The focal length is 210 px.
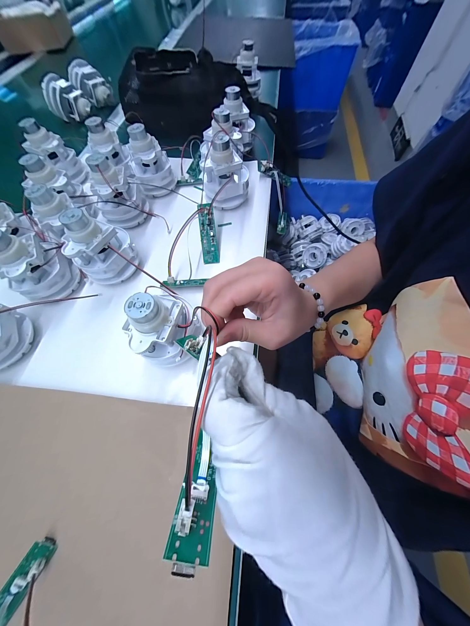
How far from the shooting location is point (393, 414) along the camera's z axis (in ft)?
0.645

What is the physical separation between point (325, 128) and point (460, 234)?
1.990 meters

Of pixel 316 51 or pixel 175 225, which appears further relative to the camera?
pixel 316 51

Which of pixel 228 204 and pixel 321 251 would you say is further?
pixel 321 251

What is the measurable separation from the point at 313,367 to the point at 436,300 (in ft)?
0.552

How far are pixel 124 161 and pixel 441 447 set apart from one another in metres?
0.520

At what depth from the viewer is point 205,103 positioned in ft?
1.220

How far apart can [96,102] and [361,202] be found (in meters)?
0.787

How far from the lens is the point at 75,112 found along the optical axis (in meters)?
0.466

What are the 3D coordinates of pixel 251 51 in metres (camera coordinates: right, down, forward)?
(0.037, -0.578, 0.457)

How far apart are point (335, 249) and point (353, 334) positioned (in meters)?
0.417

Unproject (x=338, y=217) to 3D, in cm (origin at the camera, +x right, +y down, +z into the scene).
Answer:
(35.0, -32.3, 69.9)

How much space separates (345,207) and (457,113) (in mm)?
1264

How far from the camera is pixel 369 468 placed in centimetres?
22.6

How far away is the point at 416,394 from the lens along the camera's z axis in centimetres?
17.4

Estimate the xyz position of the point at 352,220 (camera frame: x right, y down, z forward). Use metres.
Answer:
(0.392, -0.311, 0.692)

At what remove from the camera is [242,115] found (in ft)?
1.156

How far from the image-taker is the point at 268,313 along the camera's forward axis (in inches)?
6.18

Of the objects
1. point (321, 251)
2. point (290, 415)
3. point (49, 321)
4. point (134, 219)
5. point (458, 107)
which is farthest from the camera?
point (458, 107)

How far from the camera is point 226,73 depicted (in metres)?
0.384

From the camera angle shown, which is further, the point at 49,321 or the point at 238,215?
the point at 238,215

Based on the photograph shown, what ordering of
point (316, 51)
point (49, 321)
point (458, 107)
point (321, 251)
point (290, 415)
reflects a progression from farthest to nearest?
1. point (316, 51)
2. point (458, 107)
3. point (321, 251)
4. point (49, 321)
5. point (290, 415)

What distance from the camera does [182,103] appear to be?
14.38 inches
